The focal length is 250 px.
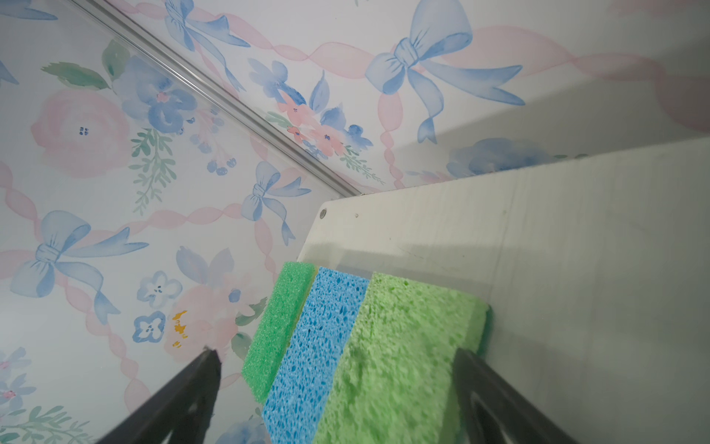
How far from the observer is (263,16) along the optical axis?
1.118 feet

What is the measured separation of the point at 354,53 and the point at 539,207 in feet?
0.977

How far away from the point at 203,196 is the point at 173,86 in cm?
22.7

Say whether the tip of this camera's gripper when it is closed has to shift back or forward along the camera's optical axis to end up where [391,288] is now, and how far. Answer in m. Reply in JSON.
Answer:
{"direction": "forward", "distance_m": 0.049}

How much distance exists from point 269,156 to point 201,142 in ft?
0.496

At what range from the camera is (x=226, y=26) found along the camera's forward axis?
15.23 inches

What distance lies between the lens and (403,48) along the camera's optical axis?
0.944 ft

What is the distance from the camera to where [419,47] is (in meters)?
0.278

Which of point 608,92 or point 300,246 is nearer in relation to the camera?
point 608,92

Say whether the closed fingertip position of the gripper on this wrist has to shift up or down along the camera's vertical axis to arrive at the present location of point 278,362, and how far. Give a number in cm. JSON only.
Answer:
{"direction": "down", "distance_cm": 6.2}

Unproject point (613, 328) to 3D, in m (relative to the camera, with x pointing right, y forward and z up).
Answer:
(0.093, 0.083, -0.033)

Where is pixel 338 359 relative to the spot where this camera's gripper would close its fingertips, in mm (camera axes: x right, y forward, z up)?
(3, 62, -30)

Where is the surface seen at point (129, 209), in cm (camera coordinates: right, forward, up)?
(-41.1, 49.7, 2.4)

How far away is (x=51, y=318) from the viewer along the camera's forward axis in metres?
0.443

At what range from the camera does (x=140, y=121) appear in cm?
50.8

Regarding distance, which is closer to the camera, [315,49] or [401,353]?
[401,353]

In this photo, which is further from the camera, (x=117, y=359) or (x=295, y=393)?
(x=117, y=359)

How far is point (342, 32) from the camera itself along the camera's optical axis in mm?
308

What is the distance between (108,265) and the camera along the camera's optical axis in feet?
1.576

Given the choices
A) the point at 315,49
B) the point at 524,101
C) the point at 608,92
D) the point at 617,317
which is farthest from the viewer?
the point at 315,49

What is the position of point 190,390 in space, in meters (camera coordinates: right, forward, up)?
(-0.042, 0.072, -0.046)

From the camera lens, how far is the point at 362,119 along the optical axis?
434 millimetres

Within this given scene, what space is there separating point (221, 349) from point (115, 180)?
405 mm

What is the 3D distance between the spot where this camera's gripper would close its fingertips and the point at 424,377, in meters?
0.042

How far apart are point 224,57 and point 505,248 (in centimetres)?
53.1

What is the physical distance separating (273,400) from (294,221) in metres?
0.499

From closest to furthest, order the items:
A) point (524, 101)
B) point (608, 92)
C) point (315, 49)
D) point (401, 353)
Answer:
1. point (401, 353)
2. point (608, 92)
3. point (524, 101)
4. point (315, 49)
